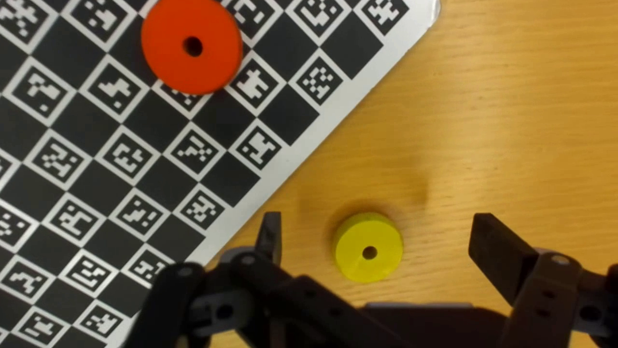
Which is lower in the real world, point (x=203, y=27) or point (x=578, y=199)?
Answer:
point (x=578, y=199)
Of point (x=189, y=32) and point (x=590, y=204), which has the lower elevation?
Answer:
point (x=590, y=204)
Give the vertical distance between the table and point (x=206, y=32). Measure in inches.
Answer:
0.8 inches
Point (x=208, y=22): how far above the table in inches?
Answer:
0.8 inches
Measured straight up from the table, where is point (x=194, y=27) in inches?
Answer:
0.8 inches
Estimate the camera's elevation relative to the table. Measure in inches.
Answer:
6.5 inches
